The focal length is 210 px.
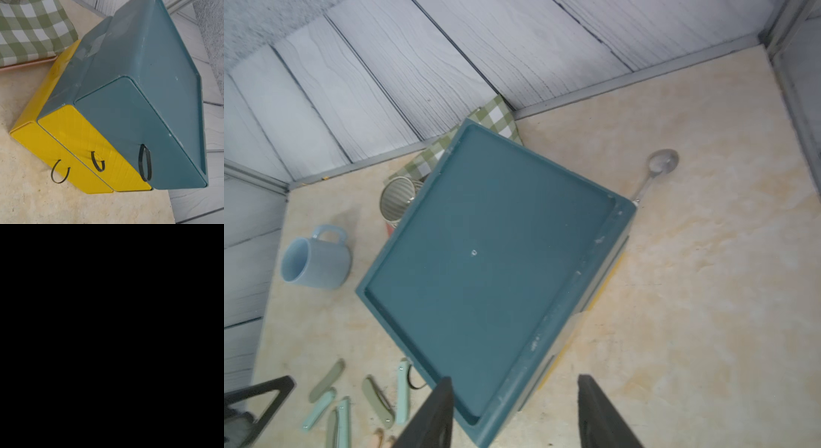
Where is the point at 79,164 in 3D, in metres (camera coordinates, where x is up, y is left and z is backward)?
(-0.077, 0.051, -0.314)

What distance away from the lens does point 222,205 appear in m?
0.66

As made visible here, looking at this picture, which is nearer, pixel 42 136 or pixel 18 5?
pixel 42 136

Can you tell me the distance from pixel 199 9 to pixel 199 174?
2.008 feet

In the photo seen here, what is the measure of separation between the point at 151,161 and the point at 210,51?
550 mm

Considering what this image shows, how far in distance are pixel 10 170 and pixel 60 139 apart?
0.10 metres

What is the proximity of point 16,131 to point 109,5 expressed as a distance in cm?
48.9

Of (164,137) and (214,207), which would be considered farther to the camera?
(214,207)

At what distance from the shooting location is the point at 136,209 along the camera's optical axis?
0.54m

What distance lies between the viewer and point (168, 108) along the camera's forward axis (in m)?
0.23

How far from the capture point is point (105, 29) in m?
0.31

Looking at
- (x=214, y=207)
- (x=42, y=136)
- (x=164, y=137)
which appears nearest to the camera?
(x=164, y=137)

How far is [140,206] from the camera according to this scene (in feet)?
1.84

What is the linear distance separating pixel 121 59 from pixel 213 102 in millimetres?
538

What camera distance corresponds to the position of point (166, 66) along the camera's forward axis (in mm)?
262

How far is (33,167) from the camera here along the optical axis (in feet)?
1.07

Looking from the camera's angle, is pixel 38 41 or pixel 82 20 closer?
pixel 38 41

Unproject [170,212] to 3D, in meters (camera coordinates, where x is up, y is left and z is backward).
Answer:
(-0.303, -0.183, -0.684)

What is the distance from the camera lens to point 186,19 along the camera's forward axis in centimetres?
70.3

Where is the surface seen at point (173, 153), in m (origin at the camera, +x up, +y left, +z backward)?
(-0.045, -0.067, -0.242)

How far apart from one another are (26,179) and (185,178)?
9.09 inches

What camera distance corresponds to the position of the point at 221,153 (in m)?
0.66

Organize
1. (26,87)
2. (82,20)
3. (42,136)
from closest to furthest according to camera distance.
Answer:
1. (42,136)
2. (26,87)
3. (82,20)
